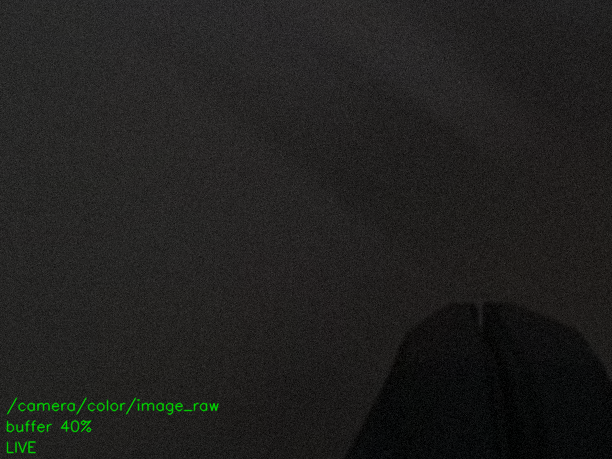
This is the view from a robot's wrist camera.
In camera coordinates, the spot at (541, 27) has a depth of 19.7 cm.
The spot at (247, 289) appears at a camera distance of 11.5 cm.
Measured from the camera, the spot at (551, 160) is 16.3 cm away.
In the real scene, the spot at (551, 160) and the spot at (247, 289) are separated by 7.5 cm, point to point.
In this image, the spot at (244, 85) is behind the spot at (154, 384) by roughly 4.3 cm.
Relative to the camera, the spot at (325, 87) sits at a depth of 15.1 cm.
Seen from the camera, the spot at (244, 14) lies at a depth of 15.6 cm.
